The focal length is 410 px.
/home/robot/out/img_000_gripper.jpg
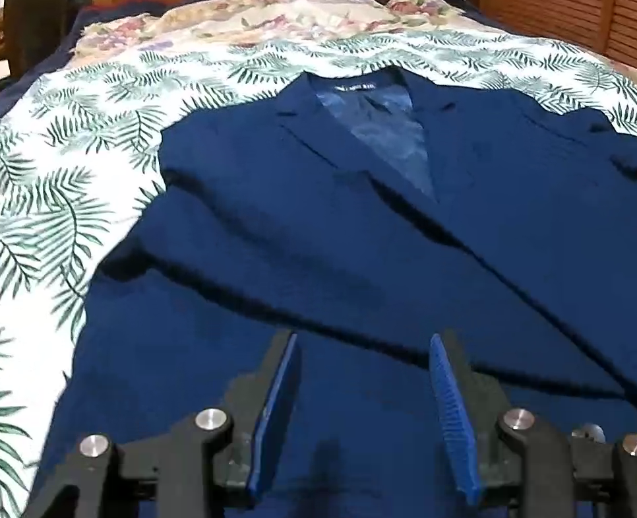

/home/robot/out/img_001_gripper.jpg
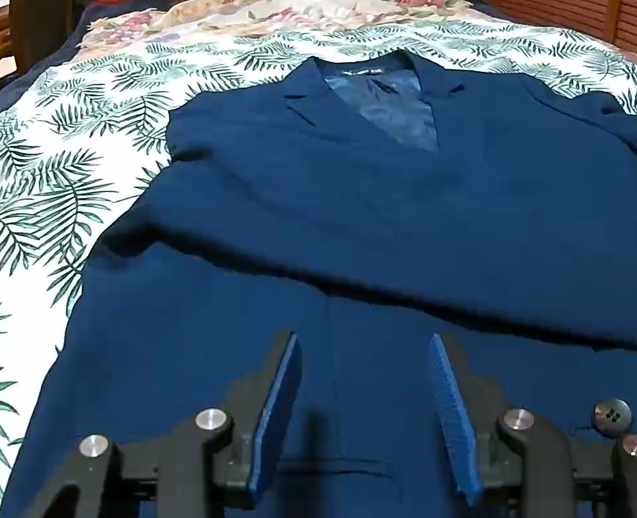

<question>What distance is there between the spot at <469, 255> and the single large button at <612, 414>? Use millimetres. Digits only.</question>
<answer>113</answer>
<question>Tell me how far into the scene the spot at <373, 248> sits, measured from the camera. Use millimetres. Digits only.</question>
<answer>204</answer>
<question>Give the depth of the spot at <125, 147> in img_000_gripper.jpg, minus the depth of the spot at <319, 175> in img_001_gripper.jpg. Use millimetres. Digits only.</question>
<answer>144</answer>
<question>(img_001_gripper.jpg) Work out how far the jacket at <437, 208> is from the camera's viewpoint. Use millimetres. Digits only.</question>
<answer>248</answer>
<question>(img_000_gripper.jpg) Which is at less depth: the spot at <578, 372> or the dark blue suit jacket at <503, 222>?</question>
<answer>spot at <578, 372></answer>
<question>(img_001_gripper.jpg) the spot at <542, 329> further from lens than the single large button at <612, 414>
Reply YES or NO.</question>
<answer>YES.</answer>
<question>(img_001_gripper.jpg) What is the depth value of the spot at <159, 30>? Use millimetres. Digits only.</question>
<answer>1059</answer>
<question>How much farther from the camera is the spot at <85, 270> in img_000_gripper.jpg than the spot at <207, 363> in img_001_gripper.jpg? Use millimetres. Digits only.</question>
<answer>87</answer>
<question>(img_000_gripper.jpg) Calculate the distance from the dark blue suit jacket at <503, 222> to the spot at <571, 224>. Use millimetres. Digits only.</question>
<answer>56</answer>
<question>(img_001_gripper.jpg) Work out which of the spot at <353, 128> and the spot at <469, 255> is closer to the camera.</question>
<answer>spot at <469, 255></answer>
